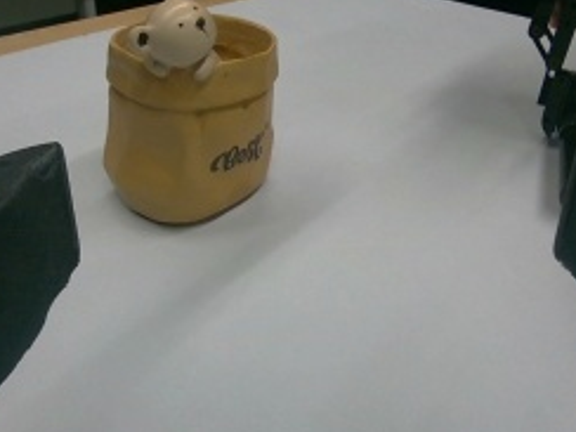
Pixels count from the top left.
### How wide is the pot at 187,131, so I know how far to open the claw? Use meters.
0.07 m

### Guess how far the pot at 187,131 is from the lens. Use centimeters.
22 cm

